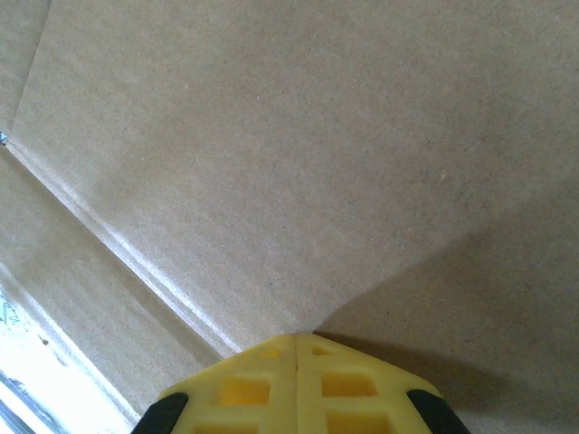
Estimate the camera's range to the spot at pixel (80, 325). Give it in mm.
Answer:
128
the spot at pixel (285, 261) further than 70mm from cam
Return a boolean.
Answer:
true
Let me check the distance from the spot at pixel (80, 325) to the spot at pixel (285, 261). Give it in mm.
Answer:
88
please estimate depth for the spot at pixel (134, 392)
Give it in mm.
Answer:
121
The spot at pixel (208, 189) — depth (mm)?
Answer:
100
